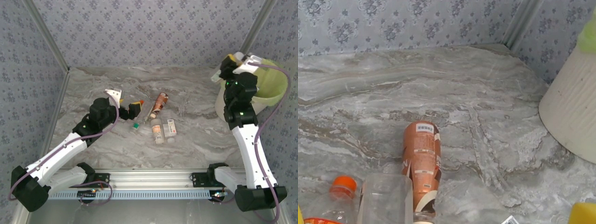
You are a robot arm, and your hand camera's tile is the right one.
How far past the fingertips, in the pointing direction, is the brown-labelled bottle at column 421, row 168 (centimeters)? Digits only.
22.7
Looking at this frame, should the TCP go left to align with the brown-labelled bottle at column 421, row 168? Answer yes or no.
yes
